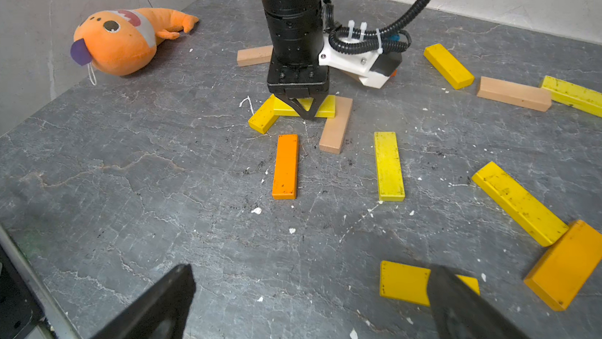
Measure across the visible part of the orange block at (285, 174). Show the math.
Real size ~ 8.7 cm
Edges: (284, 199), (287, 134)
Size in pixels = sqrt((287 - 284)**2 + (199 - 134)**2) = 65 px
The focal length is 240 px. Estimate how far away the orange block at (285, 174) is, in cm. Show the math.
Depth = focal length * real size / size in pixels = 240 * 8.7 / 65 = 32.1 cm
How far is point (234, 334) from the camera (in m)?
0.242
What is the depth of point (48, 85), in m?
0.511
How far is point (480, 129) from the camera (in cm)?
34.8
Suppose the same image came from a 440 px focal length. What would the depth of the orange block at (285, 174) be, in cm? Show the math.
Depth = focal length * real size / size in pixels = 440 * 8.7 / 65 = 58.9 cm
